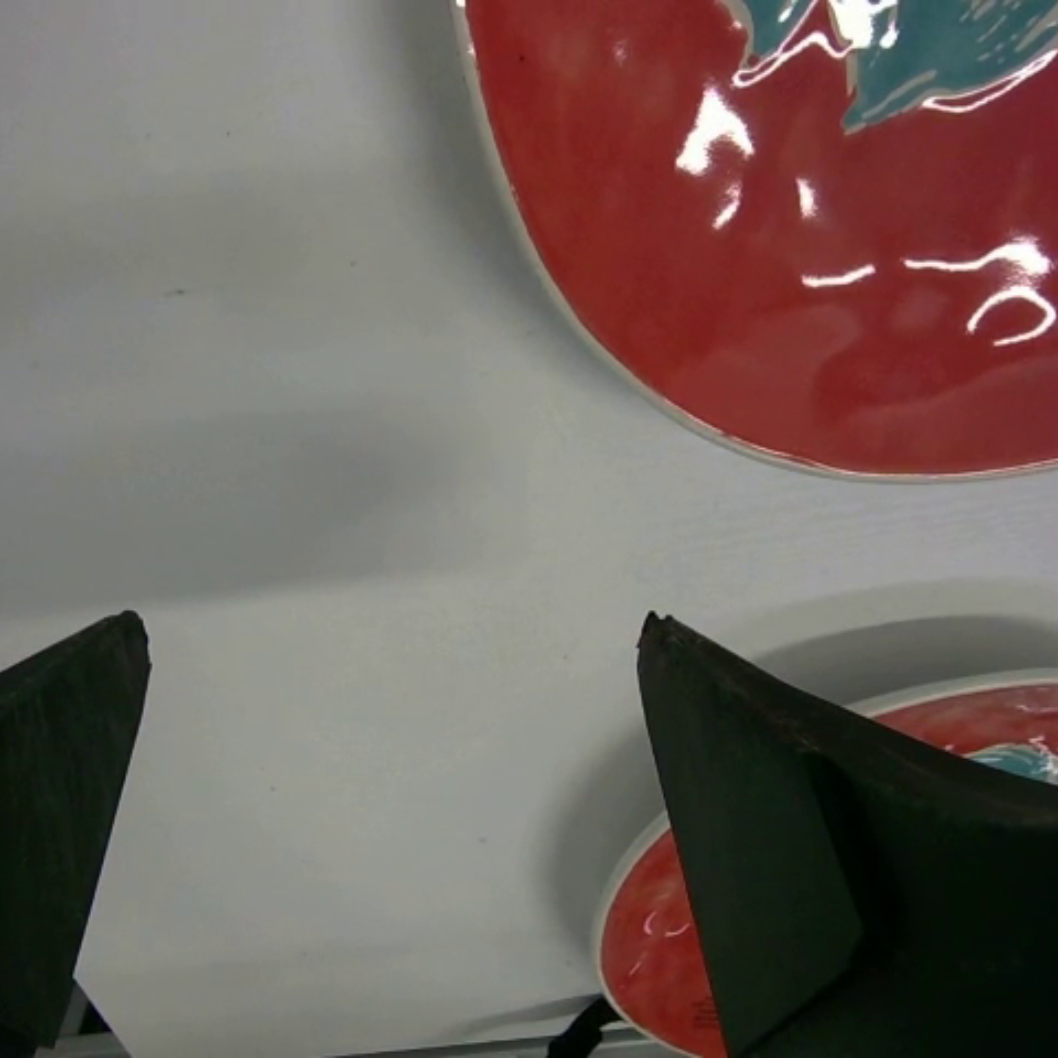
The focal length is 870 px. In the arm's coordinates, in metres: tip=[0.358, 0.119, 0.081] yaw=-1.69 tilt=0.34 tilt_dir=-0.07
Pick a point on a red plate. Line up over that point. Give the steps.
Red plate: at (849, 247)
Spot straight below the gripper: (404, 455)
Error right in the image ≈ 0.090 m
Error up in the image ≈ 0.052 m
Image right, in the arm's axes = (cos(yaw), sin(yaw)) = (cos(-1.69), sin(-1.69)) = (-0.119, -0.993)
Image up, in the arm's axes = (-sin(yaw), cos(yaw)) = (0.993, -0.119)
Move = error right · image right + error up · image up = 0.090 · (-0.119, -0.993) + 0.052 · (0.993, -0.119) = (0.041, -0.096) m
Target = tip + move = (0.358, 0.119) + (0.041, -0.096) = (0.399, 0.023) m
Distance to move = √(0.041² + (-0.096)²) = 0.104 m
Lined up before moving (within 0.02 m)? 0.104 ≥ 0.02, so no
